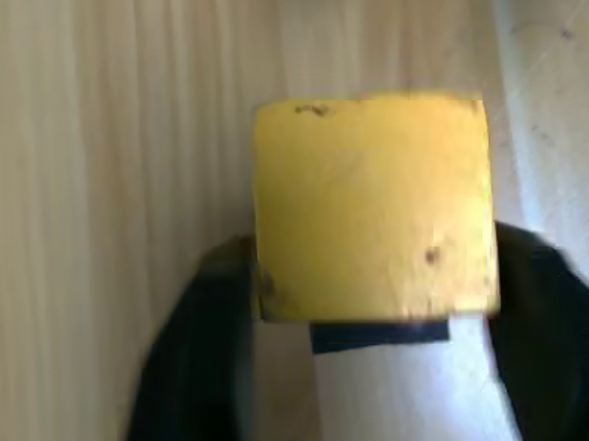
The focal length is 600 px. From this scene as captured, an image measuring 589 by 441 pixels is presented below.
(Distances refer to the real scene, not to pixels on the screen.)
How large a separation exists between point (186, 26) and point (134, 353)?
0.122 meters

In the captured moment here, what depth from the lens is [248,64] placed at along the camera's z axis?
22.4cm

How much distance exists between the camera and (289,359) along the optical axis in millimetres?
214

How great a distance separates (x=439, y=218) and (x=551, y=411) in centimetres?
3.5

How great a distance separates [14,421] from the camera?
21.6cm

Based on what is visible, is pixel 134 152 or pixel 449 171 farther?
pixel 134 152

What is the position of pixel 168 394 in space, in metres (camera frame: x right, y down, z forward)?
(-0.017, 0.024, 0.082)

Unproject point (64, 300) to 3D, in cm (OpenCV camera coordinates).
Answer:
(-8.4, 2.9, 21.8)

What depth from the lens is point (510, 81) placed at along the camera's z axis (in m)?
0.219

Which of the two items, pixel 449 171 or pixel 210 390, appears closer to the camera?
pixel 210 390

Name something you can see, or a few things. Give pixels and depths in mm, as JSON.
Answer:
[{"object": "yellow block", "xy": [378, 207], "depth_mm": 105}]

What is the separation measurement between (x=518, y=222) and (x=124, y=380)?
152 mm

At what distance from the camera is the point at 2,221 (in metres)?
0.224

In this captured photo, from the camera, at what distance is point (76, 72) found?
226mm

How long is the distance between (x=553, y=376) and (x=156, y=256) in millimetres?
159

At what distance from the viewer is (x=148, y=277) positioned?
0.714 feet

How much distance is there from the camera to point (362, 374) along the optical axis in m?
0.215

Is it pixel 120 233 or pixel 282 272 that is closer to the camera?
pixel 282 272
